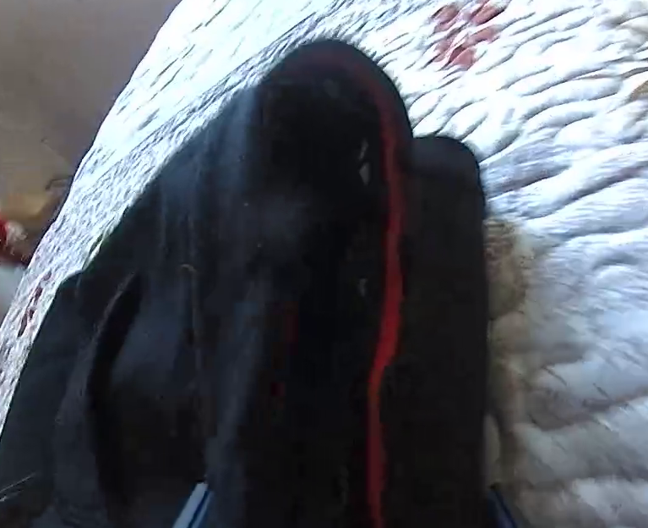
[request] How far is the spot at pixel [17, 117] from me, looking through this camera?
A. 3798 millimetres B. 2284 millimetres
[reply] B.
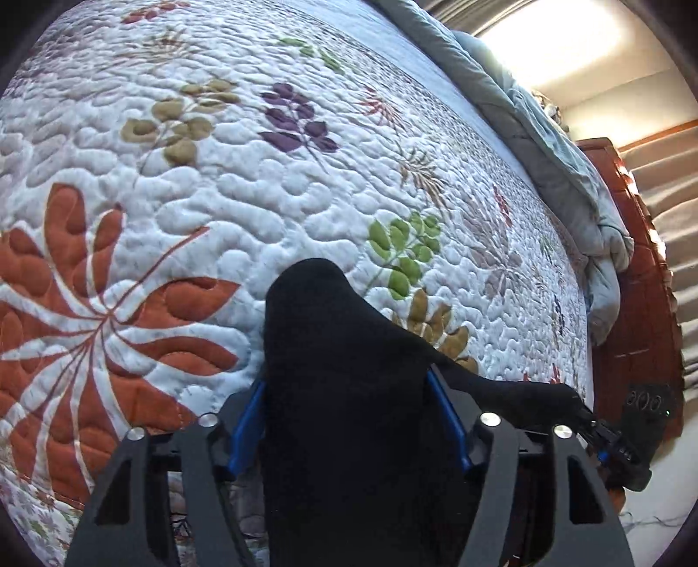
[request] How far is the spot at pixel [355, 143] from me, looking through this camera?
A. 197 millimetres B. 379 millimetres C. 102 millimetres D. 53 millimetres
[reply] A.
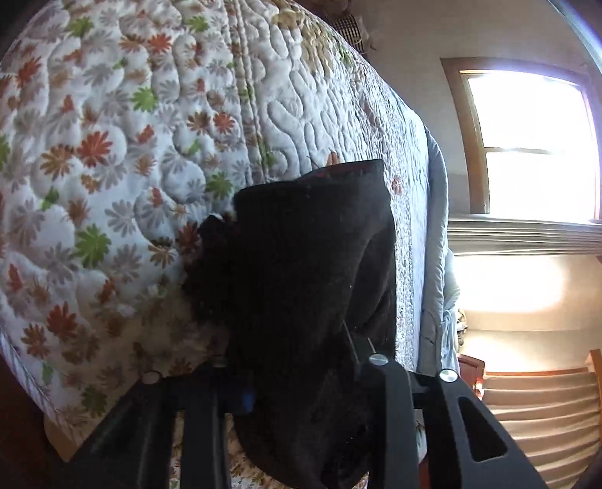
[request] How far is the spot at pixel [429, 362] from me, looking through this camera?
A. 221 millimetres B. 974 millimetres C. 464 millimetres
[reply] B.
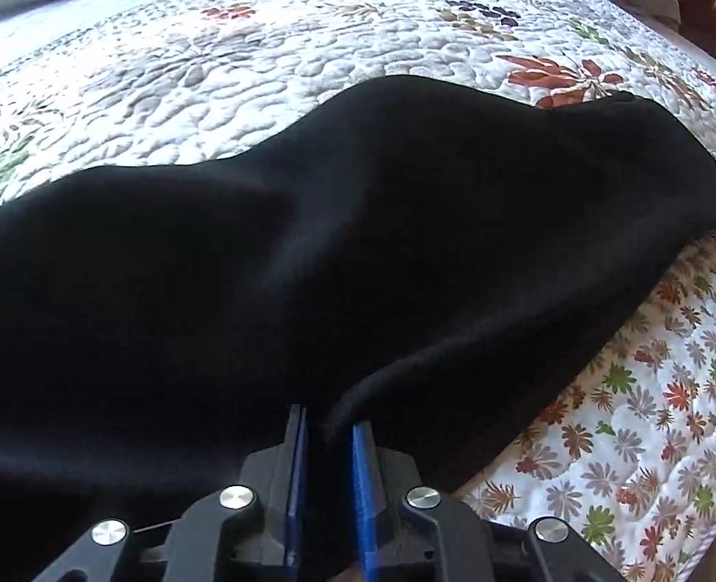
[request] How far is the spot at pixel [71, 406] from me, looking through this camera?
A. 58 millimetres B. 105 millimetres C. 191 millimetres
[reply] B.
